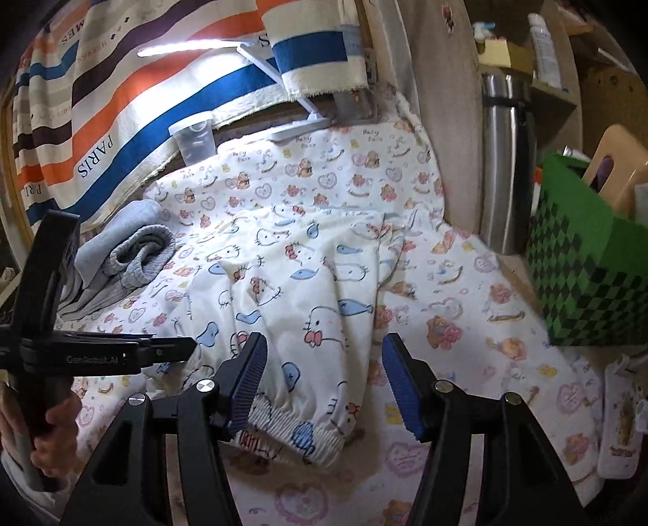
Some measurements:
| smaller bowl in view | false |
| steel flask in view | true |
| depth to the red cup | red cup not visible |
